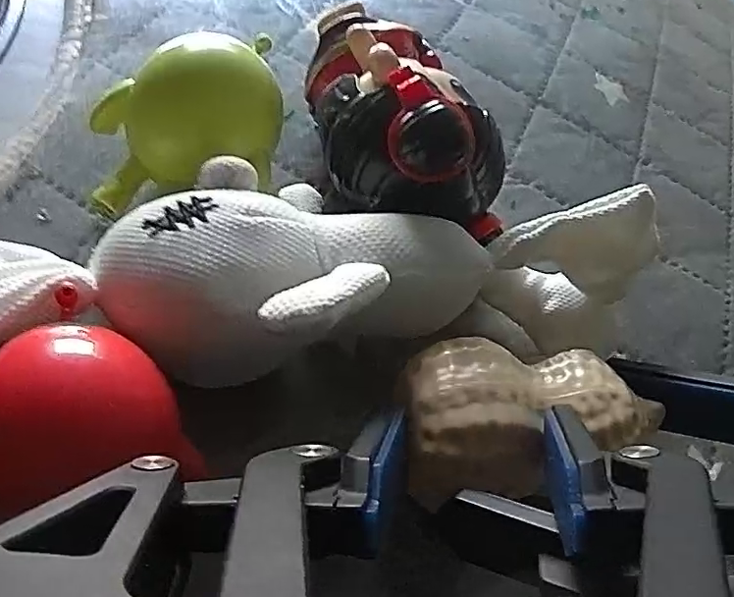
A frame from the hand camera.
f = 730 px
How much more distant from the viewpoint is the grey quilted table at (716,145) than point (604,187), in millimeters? 46
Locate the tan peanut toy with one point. (481,420)
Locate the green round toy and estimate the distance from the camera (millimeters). (201,111), 199 millimetres
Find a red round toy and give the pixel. (64,420)
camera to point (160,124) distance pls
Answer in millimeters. 199
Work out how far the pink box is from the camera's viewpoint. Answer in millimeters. no pink box in view
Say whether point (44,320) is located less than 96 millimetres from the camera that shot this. nope
